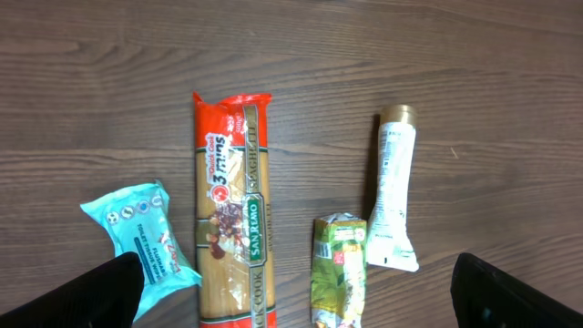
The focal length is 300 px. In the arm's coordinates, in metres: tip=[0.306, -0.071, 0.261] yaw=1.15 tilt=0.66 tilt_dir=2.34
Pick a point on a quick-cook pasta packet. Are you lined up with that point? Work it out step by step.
Quick-cook pasta packet: pixel (233, 204)
Where the gripper would land if it went straight down: (230, 226)
Error right in the picture ≈ 0.003 m
Error up in the picture ≈ 0.023 m
Picture right, in the arm's axes = (cos(yaw), sin(yaw)) = (cos(1.15), sin(1.15)) = (0.408, 0.913)
Picture up, in the arm's axes = (-sin(yaw), cos(yaw)) = (-0.913, 0.408)
Move = error right × picture right + error up × picture up = 0.003 × (0.408, 0.913) + 0.023 × (-0.913, 0.408) = (-0.020, 0.012) m
Goal = tip + move = (0.306, -0.071) + (-0.020, 0.012) = (0.286, -0.059) m
Length of the move = √((-0.020)² + 0.012²) = 0.023 m
Lined up (within 0.02 m)? 0.023 ≥ 0.02, so no
